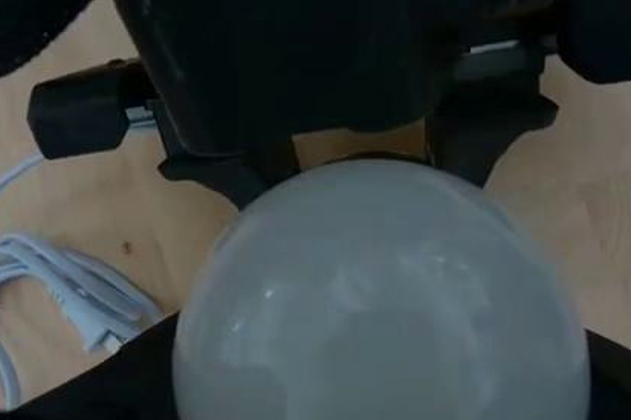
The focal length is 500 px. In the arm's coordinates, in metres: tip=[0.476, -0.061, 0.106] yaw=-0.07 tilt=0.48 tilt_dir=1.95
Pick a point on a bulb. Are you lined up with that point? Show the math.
Bulb: at (381, 374)
Spot straight below the gripper: (361, 312)
Gap right in the image ≈ 0.009 m
Gap up in the image ≈ -0.003 m
Image right, in the arm's axes = (cos(yaw), sin(yaw)) = (cos(-0.07), sin(-0.07)) = (0.998, -0.070)
Image up, in the arm's axes = (-sin(yaw), cos(yaw)) = (0.070, 0.998)
Move = gap right × image right + gap up × image up = 0.009 × (0.998, -0.070) + (-0.003) × (0.070, 0.998) = (0.009, -0.004) m
New position = tip + move = (0.476, -0.061) + (0.009, -0.004) = (0.485, -0.065) m
Length of the move = √(0.009² + (-0.004)²) = 0.010 m
Lined up (within 0.02 m)? 0.010 < 0.02, so yes
